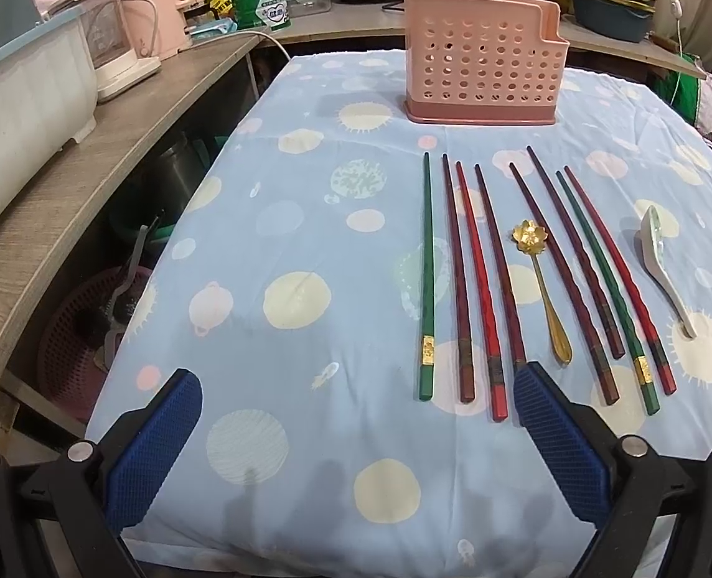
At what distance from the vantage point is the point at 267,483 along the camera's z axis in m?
0.182

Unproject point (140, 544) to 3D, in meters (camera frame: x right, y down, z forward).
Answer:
(-0.128, 0.158, 0.165)

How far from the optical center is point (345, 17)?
2.349 ft

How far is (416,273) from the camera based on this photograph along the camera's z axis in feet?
0.861

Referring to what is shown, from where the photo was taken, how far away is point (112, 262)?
24.24 inches

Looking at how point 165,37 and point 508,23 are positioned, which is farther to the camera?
point 165,37

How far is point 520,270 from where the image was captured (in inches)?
10.08

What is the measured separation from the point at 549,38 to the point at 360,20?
1.668 feet

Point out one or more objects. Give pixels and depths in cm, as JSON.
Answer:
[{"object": "white ceramic spoon", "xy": [653, 248], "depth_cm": 23.4}, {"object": "blue dotted tablecloth", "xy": [292, 238], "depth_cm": 29.3}, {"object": "wooden counter", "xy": [43, 226], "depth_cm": 27.1}, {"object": "upright pink perforated utensil holder", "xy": [480, 60], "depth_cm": 33.1}, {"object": "gold flower-headed spoon", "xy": [541, 288], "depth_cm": 24.5}]

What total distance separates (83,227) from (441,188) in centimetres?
32.6

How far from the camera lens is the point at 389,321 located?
24.1 centimetres

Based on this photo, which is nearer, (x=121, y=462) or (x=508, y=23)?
(x=121, y=462)

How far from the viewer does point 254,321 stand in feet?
0.816

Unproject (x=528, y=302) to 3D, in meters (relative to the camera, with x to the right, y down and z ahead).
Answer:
(0.116, 0.010, 0.240)

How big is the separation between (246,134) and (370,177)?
0.176 metres

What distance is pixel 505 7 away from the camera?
278 millimetres

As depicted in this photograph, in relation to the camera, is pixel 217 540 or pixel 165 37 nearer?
pixel 217 540

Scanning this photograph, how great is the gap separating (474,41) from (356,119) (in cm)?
15.8
